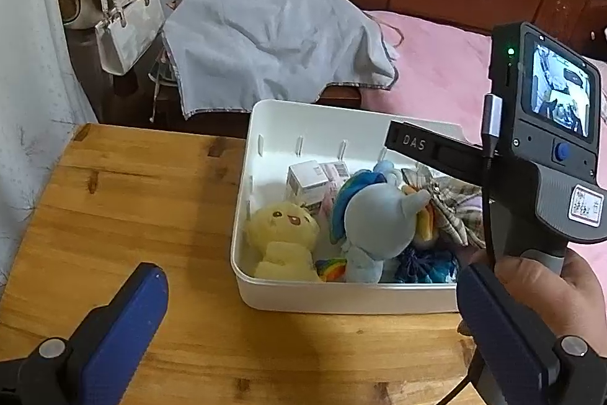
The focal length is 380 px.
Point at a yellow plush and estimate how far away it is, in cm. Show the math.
Position in the image: (284, 233)
Opposite edges: (249, 243), (316, 241)
Size in the image = √((316 − 249)² + (243 − 241)²) = 67 px
True size ≈ 6.9 cm
Depth = focal length × true size / size in the image = 380 × 6.9 / 67 = 39.1 cm
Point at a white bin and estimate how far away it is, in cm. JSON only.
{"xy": [287, 135], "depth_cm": 50.5}
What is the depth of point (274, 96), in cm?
88.6
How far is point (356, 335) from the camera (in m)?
0.367
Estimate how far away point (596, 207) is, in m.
0.155
